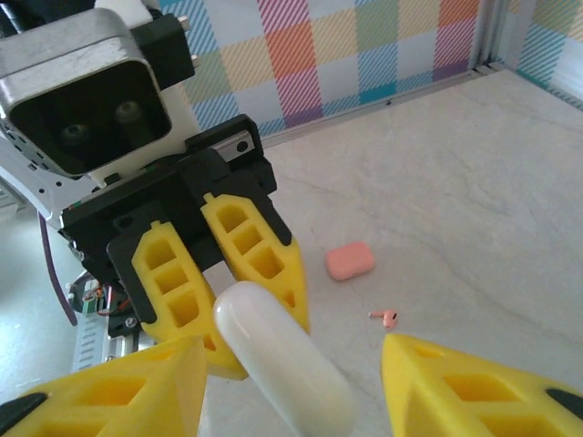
How much greater is the camera distance to point <374, 174> than to the salmon-pink case at <351, 261>?
a: 7.1 in
b: 3.5 in
c: 5.0 in
d: 10.1 in
Answer:
c
Determine the distance from the salmon-pink case at <351, 261> to the pale marbled bench at <510, 181>.
a: 15.9 in
b: 10.8 in
c: 7.3 in
d: 23.5 in
Answer:
b
Find which of the pale marbled bench at <510, 181> and point <399, 402> lies farther from the camera.
a: the pale marbled bench at <510, 181>
b: point <399, 402>
Answer:
a
How far does point <207, 50> lie from the point of view of this shot?
a: 148.0 in
b: 82.0 in
c: 45.5 in
d: 25.2 in
Answer:
d
does the camera sit more than 40 in from point <516, 198>
a: Yes
b: No
Answer:
b
Distance of point <165, 269> from camera < 9.7 in?
a: No
b: Yes
Answer:
b
